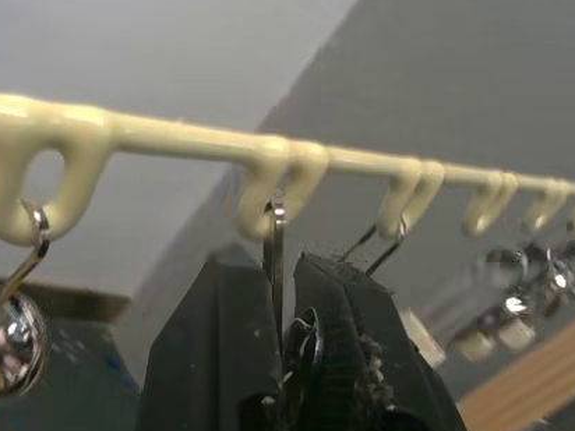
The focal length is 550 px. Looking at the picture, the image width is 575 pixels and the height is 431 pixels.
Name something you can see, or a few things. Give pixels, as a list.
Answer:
- clip (277, 325)

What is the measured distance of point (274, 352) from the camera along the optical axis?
0.068 metres

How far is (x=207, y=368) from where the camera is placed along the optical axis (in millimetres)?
65

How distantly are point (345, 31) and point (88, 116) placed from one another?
0.897 metres

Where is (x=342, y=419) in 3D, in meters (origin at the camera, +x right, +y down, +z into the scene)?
(0.007, 0.026, 0.069)

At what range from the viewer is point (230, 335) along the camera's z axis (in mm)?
68

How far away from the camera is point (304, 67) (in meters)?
1.010

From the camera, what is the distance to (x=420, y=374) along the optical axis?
7.0 centimetres

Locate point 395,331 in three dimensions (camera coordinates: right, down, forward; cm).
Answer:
(1.4, 1.6, 7.5)

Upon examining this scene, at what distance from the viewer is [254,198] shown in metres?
0.102

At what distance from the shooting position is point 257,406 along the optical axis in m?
0.062

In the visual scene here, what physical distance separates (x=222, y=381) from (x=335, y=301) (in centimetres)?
2.4

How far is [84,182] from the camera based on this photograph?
0.283 ft
